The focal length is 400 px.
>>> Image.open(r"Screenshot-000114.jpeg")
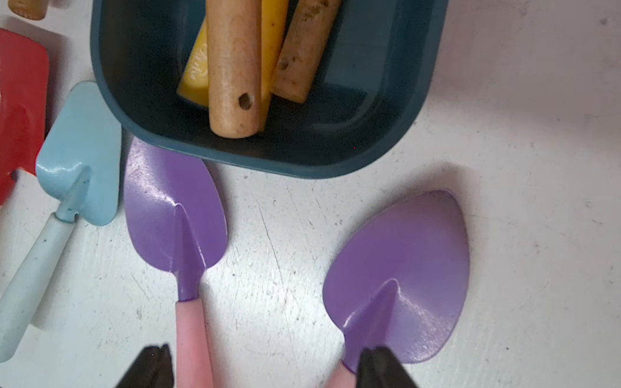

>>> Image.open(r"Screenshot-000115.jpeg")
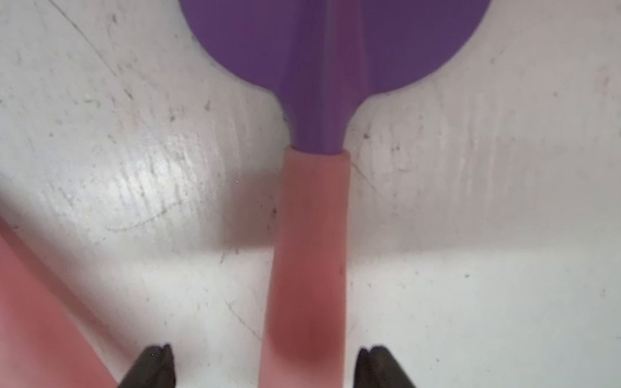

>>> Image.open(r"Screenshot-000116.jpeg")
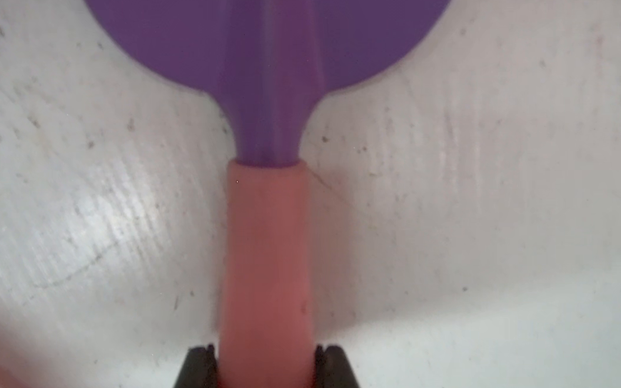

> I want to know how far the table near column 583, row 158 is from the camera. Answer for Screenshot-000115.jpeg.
117 mm
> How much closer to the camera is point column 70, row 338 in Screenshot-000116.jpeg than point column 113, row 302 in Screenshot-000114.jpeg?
175 mm
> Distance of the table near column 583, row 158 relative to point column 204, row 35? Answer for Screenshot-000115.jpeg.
107 mm
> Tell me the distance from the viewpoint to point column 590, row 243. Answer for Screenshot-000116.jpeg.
111 mm
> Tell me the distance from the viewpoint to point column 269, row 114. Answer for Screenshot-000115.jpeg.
105 mm
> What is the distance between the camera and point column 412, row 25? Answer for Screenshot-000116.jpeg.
81 mm
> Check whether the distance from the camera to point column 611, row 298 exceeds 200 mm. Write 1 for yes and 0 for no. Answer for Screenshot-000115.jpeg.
0
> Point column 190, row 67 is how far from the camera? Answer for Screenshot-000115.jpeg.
97 mm
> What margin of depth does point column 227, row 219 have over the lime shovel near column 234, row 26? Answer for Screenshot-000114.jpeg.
87 mm
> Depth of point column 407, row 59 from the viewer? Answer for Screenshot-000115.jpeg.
98 mm
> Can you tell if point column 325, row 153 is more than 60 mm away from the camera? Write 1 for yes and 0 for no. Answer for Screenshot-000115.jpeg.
1
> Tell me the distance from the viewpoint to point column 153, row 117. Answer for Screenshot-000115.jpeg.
102 mm
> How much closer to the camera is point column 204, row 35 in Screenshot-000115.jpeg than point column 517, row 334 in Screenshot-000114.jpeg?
146 mm
